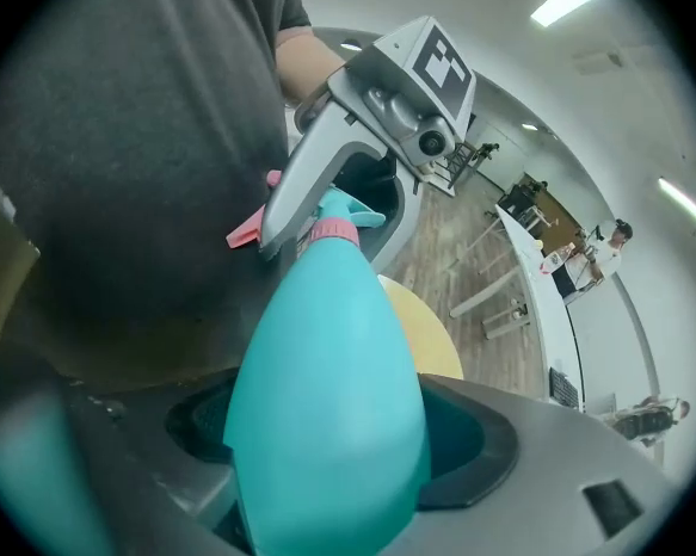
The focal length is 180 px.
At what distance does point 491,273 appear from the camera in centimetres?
231.0

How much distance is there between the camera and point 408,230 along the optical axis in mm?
149

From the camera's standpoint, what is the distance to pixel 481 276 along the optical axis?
2.190 meters

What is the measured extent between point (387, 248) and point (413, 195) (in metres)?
0.051

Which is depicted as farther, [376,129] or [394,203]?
[394,203]

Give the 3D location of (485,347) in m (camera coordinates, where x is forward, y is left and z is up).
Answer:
(1.559, -1.410, -0.707)

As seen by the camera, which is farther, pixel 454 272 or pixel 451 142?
pixel 454 272

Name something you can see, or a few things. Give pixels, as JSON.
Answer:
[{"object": "teal spray bottle", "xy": [326, 368]}]

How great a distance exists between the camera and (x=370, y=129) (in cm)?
9.5

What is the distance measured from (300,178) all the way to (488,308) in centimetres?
252.5

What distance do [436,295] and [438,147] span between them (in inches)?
73.21

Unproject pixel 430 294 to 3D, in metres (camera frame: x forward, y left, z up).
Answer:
(1.734, -0.823, -0.160)

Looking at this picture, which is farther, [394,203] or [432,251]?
[432,251]

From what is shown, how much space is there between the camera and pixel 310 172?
3.37 inches

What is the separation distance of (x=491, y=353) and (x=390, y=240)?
2.169 metres

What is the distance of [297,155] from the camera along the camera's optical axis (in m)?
0.080

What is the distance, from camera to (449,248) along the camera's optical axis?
7.482 feet

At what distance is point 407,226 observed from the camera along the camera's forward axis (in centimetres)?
14.7
